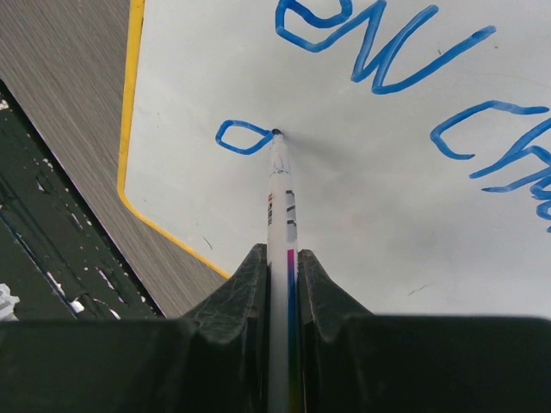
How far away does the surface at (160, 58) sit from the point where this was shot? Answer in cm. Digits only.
17.7
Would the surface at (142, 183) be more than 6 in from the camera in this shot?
yes
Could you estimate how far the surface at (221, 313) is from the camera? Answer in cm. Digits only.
8.4
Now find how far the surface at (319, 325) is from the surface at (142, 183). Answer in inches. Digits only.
8.8
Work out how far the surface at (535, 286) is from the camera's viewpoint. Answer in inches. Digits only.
6.5
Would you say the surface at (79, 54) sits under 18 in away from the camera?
yes
